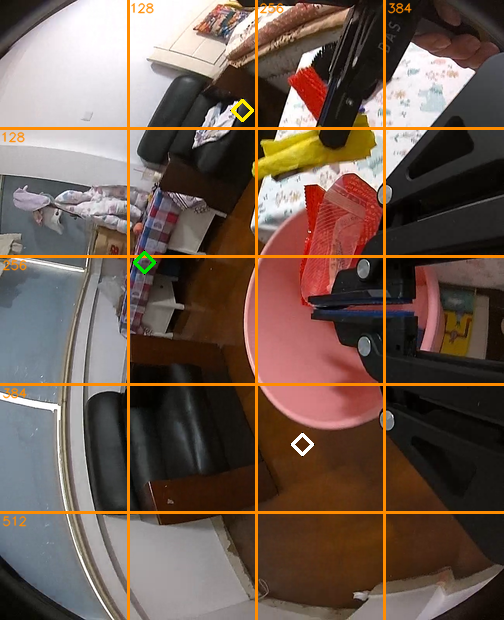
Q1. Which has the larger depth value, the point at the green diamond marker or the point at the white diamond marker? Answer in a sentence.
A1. The point at the green diamond marker is farther.

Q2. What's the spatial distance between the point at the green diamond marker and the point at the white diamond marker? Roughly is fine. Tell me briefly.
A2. roughly 149 cm

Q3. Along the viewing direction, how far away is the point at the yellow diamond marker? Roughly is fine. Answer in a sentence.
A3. The point at the yellow diamond marker sits about 101 cm away.

